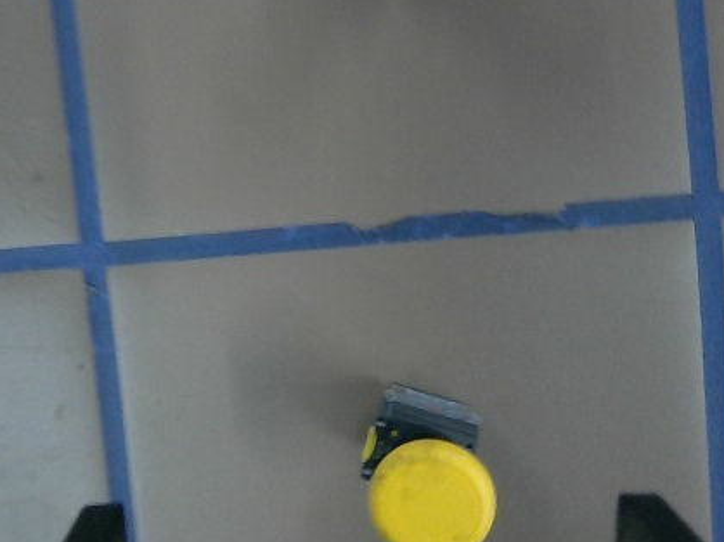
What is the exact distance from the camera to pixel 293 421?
324 millimetres

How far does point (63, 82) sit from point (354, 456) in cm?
18.8

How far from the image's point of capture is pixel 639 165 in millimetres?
306

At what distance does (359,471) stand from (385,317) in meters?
0.063

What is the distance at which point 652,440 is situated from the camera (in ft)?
1.050

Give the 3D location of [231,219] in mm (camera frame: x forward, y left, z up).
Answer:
(314, 52, 20)

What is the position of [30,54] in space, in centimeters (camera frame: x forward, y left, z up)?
(30.8, 13.2, 8.6)

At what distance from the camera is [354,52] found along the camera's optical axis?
0.304 meters

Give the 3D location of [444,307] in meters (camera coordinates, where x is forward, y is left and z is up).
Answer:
(0.316, -0.032, -0.014)

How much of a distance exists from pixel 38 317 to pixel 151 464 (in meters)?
0.076

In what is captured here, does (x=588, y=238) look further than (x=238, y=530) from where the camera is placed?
No

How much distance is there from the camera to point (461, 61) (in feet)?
0.993

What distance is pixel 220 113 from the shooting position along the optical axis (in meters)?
0.309

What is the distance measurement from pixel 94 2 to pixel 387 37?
0.115 metres

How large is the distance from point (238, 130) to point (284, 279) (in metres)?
0.061

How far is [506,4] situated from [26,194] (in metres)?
0.202

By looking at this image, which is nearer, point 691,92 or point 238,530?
point 691,92

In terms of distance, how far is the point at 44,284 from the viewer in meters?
0.321

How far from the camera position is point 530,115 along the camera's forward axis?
1.000 ft

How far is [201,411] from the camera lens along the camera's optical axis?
0.325 meters

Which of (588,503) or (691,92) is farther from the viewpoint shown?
(588,503)
